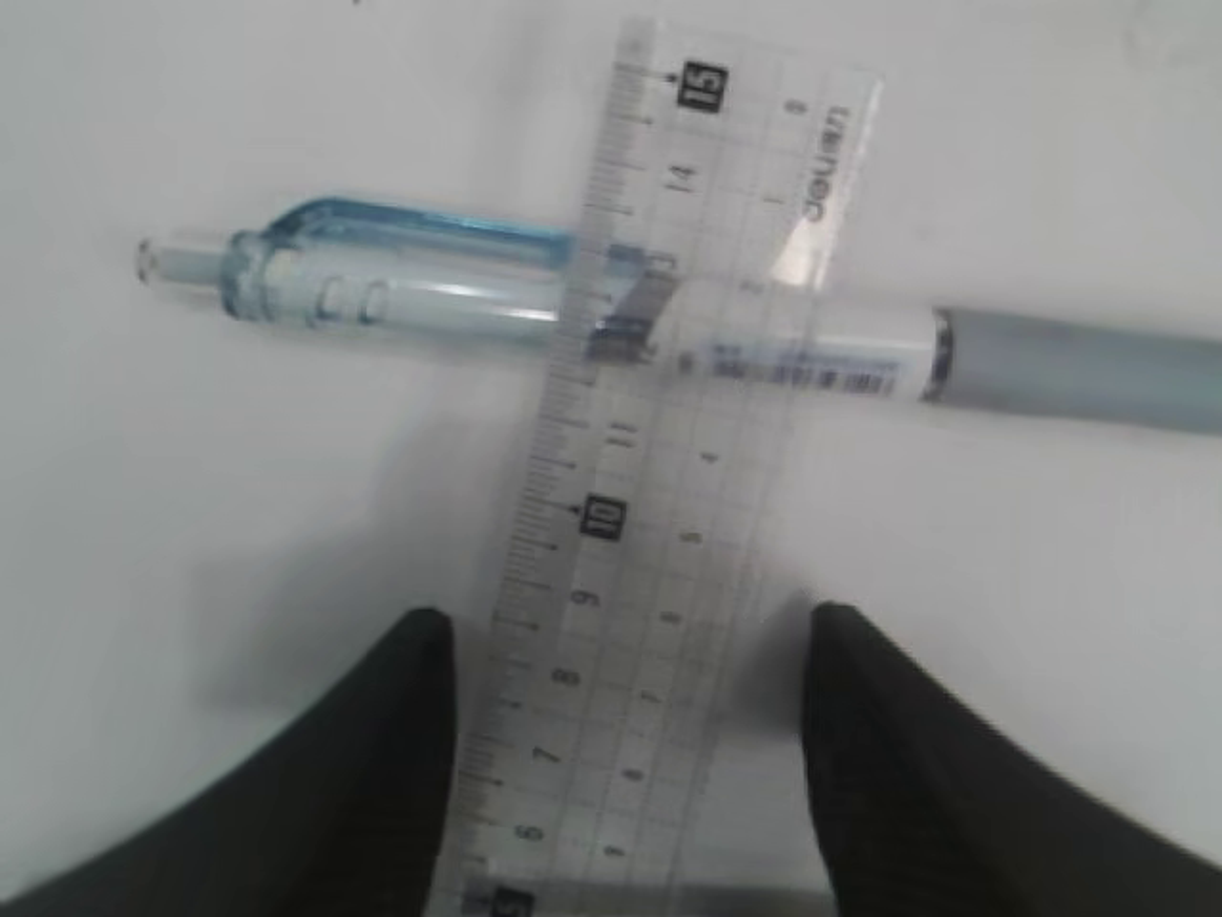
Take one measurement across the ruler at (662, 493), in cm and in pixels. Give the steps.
Real span ≈ 2.9 cm
Edges: (529, 464), (760, 516)
Apparent span = √((760 − 529)² + (516 − 464)²) = 237 px
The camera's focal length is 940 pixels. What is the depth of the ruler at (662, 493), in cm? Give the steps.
Depth = focal length × real span ÷ apparent span = 940 × 2.9 ÷ 237 = 11.5 cm
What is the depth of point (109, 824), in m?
0.13
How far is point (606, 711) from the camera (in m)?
0.12
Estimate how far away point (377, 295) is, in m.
0.11
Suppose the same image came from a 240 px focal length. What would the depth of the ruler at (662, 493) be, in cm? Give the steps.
Depth = focal length × real span ÷ apparent span = 240 × 2.9 ÷ 237 = 2.9 cm
